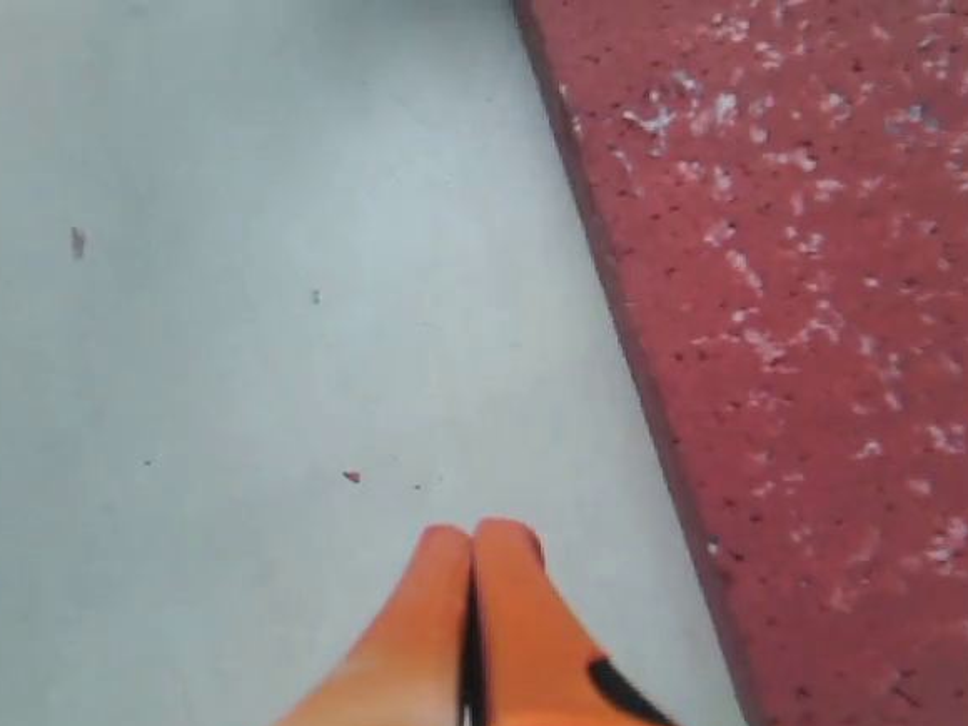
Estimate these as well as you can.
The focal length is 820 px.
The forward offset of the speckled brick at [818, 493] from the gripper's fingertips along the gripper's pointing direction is 2.3 cm.
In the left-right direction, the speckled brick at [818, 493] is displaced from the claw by 5.8 cm to the right.
